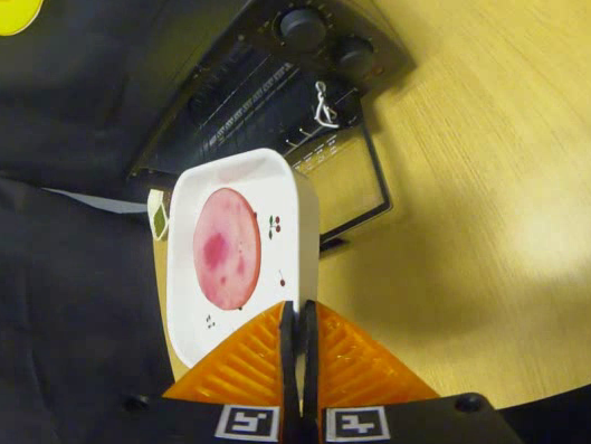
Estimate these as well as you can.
<question>How much depth separates the spot at pixel x=365, y=25 from the spot at pixel x=174, y=152? A rough figure will do.</question>
<answer>Approximately 21cm</answer>
<question>Is the black toaster oven near x=301, y=29 farther from the camera than the spot at pixel x=303, y=162, or is it the other way around?</question>
<answer>The spot at pixel x=303, y=162</answer>
<question>Who's closer to the camera, the spot at pixel x=423, y=245 or the spot at pixel x=353, y=190?</question>
<answer>The spot at pixel x=423, y=245</answer>
<question>Is the distance from the camera to the spot at pixel x=62, y=8 greater than the distance to the spot at pixel x=75, y=173? Write 1 for yes and 0 for no.</question>
<answer>0</answer>
